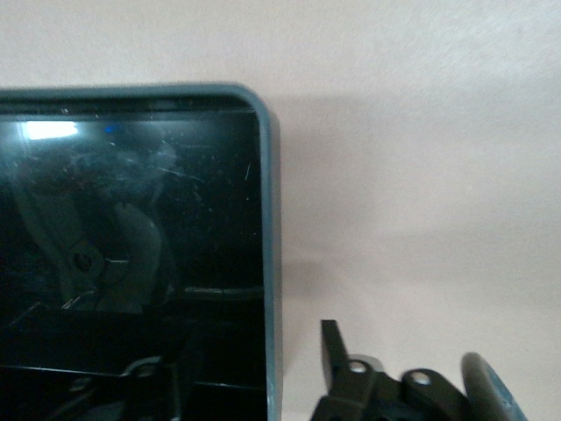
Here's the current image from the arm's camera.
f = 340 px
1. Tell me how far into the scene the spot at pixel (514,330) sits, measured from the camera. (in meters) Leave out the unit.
0.246
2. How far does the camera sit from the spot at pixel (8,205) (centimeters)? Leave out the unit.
25.8
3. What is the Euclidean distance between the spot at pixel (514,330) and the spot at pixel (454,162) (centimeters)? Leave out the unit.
13.6
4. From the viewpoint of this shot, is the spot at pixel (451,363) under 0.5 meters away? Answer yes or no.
Yes
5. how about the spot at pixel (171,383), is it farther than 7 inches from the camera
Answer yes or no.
No
